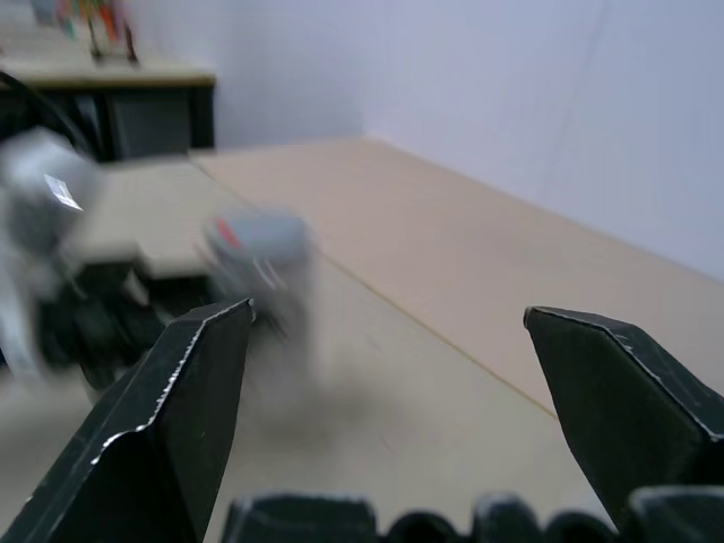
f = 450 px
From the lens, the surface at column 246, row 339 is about 9.8 cm away.
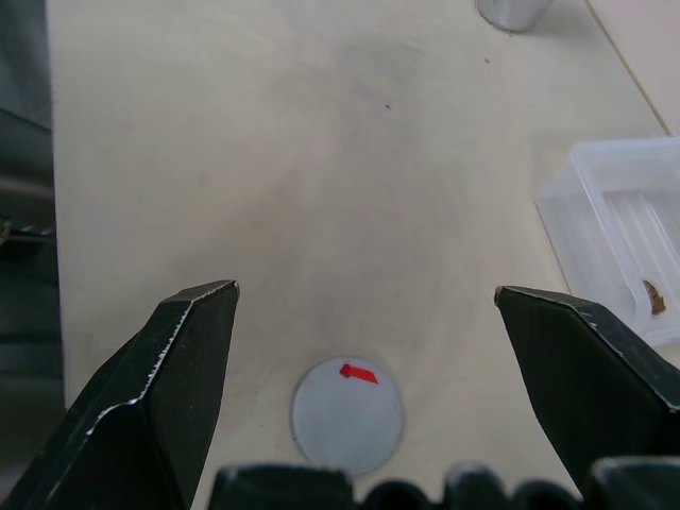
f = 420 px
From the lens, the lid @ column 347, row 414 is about 19.1 cm away.
